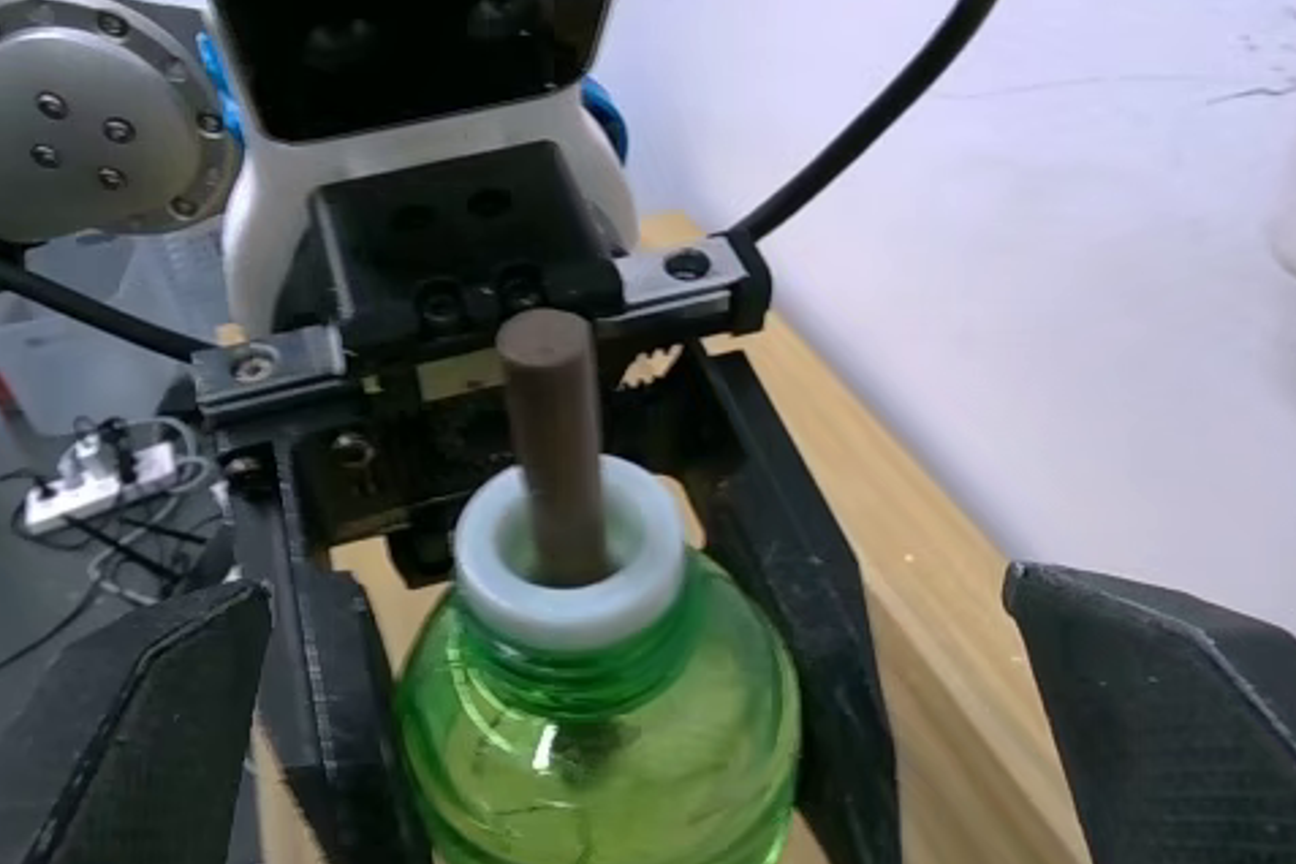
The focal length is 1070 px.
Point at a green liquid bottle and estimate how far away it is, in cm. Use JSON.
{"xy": [599, 734], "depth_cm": 9.6}
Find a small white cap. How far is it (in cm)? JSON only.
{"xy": [588, 618], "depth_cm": 8.5}
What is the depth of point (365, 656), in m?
0.116
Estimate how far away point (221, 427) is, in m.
0.129
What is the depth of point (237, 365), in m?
0.132
